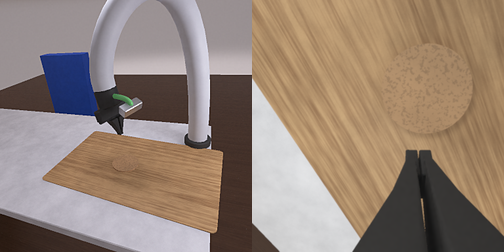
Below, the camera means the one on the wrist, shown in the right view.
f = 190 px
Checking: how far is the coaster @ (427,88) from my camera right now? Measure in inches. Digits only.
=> 7.2
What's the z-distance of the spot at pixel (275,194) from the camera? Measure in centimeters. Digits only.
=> 28.0
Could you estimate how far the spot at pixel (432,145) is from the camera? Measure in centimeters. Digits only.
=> 20.6
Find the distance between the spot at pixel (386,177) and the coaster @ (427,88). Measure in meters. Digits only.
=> 0.116
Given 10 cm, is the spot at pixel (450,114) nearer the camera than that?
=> No
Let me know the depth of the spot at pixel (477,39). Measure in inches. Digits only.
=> 6.4
